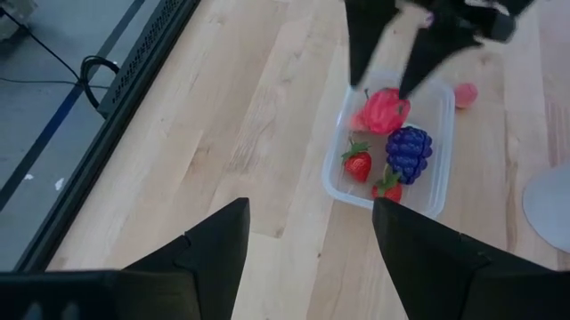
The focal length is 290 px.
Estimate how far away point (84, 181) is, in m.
0.356
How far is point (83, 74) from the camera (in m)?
1.233
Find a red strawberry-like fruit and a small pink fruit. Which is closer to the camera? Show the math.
Red strawberry-like fruit: pixel (357, 159), depth ≈ 32.8 cm
Small pink fruit: pixel (466, 90), depth ≈ 36.1 cm
Compare the depths: 32.8 < 36.1
Closer: red strawberry-like fruit
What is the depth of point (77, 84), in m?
1.571
